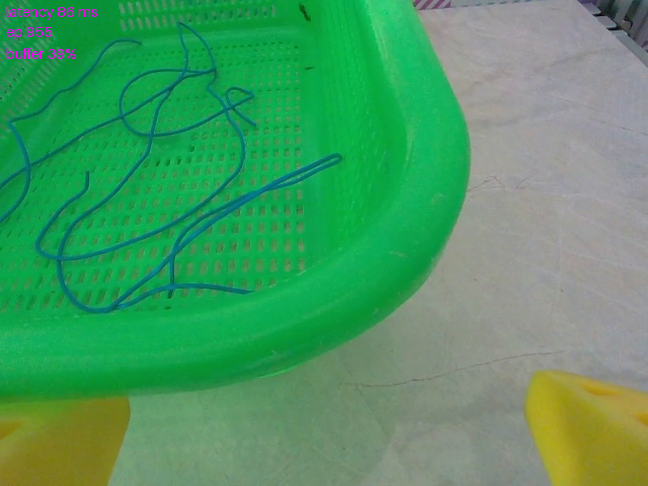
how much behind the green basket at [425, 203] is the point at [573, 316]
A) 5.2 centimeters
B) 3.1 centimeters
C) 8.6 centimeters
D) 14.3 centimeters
C) 8.6 centimeters
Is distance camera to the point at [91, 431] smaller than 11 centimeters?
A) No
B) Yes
B) Yes
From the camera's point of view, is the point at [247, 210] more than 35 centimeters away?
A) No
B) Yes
A) No
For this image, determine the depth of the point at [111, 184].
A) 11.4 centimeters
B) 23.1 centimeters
B) 23.1 centimeters
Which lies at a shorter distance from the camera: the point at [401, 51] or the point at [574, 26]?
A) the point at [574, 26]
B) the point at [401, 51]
B) the point at [401, 51]
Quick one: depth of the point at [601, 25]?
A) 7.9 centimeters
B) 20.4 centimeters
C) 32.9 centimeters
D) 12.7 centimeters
C) 32.9 centimeters
